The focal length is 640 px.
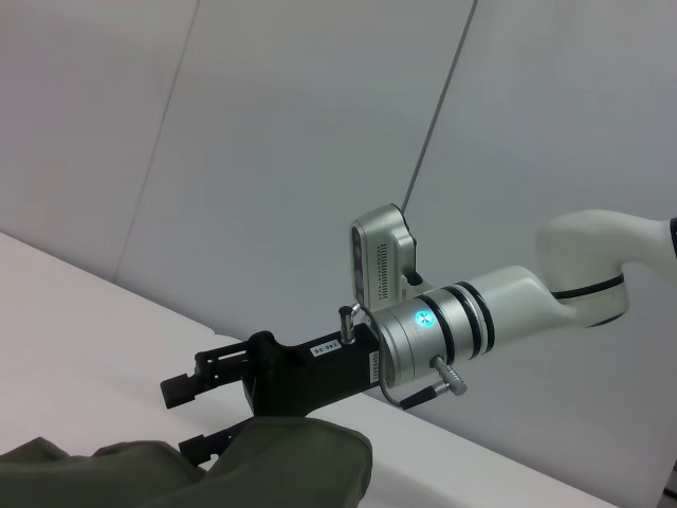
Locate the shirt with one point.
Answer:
(213, 470)

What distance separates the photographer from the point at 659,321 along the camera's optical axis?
749 millimetres

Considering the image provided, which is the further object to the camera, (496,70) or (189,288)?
(189,288)

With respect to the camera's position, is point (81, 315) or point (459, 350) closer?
point (459, 350)

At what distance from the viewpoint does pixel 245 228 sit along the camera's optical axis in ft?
2.990

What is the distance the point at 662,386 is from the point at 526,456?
176mm

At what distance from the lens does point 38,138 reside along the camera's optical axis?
101.2 cm

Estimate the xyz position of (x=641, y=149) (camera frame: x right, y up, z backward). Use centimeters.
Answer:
(35.9, 12.6, -75.2)

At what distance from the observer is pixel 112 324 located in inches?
30.78

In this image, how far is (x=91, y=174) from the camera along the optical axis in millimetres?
987

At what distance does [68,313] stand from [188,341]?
14.5cm

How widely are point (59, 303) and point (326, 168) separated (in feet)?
1.240

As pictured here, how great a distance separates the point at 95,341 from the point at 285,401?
13.06 inches

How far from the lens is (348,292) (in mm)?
862

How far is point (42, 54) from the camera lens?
100.5cm

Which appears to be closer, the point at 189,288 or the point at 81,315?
the point at 81,315

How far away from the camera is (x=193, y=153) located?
3.068 feet

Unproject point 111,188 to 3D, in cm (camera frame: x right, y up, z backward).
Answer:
(-33.1, 10.5, -97.6)
